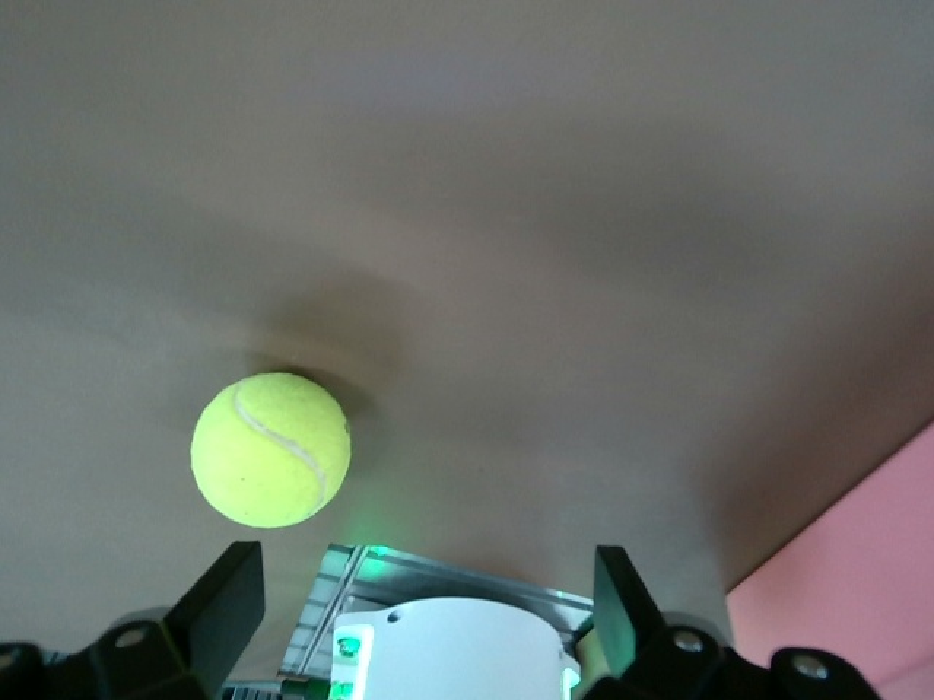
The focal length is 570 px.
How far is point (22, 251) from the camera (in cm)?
22.4
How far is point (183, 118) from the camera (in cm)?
19.0
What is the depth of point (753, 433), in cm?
27.3
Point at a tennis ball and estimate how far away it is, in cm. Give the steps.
Location: (273, 451)
Opposite edges: (190, 450), (350, 450)
Apparent size = 350 - 190 = 160 px
Actual size ≈ 6.6 cm
Depth = focal length × actual size / apparent size = 570 × 6.6 / 160 = 23.5 cm
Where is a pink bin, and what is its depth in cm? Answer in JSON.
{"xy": [861, 570], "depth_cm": 27.6}
